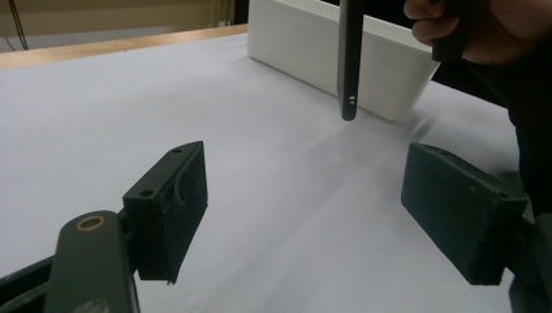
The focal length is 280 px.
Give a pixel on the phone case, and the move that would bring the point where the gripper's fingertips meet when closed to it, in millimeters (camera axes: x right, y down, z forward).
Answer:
[350, 59], offset (46, -74, 98)

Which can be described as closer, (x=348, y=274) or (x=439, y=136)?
(x=348, y=274)

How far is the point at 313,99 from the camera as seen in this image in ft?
1.233

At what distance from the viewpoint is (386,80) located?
1.113 ft

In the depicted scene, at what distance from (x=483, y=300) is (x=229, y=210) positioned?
0.184 metres

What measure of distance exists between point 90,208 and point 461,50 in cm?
31.2

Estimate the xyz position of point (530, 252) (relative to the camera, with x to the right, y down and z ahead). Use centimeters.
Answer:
(5.9, 2.2, 6.5)

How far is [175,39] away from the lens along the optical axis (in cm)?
51.2

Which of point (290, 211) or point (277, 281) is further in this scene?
point (290, 211)

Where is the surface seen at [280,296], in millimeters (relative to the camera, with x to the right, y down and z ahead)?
(3, 83, 167)

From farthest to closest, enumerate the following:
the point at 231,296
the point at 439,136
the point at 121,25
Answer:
1. the point at 121,25
2. the point at 439,136
3. the point at 231,296

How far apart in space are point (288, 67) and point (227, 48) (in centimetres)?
12.1

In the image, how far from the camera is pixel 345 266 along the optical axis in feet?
0.623

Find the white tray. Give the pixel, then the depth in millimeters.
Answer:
[306,44], 380 millimeters

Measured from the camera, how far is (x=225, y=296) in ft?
0.529

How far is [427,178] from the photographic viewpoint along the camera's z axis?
0.094 metres

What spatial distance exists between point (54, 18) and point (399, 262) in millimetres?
1528

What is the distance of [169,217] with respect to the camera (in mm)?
68

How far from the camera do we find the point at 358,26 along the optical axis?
0.659ft
